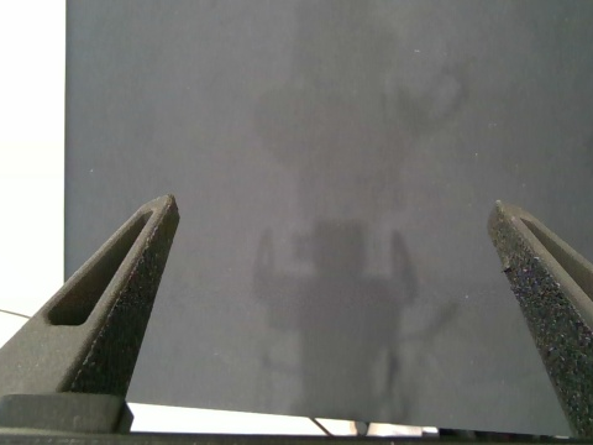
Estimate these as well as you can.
**Calculate the distance from pixel x=437, y=105 to pixel x=586, y=357.
A: 499 millimetres
B: 280 millimetres
C: 888 millimetres
D: 157 millimetres**
B

**Is pixel x=199, y=87 or pixel x=586, y=357 the nearer one?
A: pixel x=199, y=87
B: pixel x=586, y=357**
B

**Report the point-to-point distance between pixel x=59, y=225 and pixel x=199, y=87.
A: 119 millimetres
B: 80 millimetres
C: 263 millimetres
D: 177 millimetres**
D

**From this vantage point, how far off is pixel x=535, y=126?
A: 317 millimetres
B: 68 millimetres
C: 147 millimetres**
A

